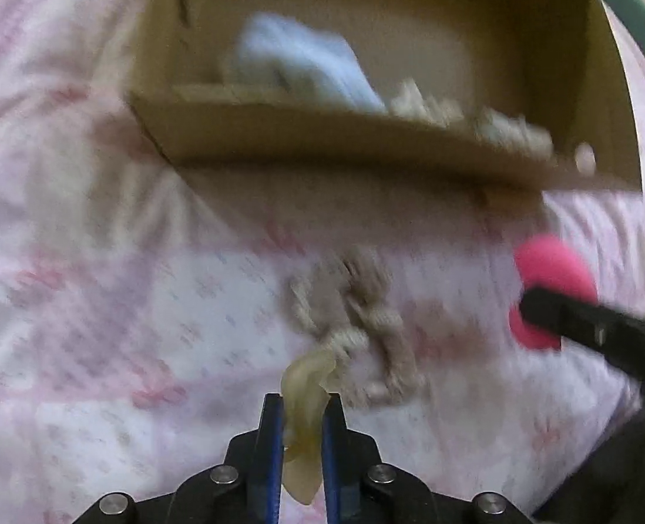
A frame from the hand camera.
> How far apart, point to point, are the beige knitted scrunchie at (355, 329) and pixel (169, 329), in cm? Don't guess: give "NOT_FOUND" if it isn't shown.
8.5 centimetres.
> what is distance of pixel (338, 281) to the camera
Report lengths in cm.
17.5 centimetres.
> From this vantage point, how far off is pixel (219, 426), in cm?
14.1 centimetres.
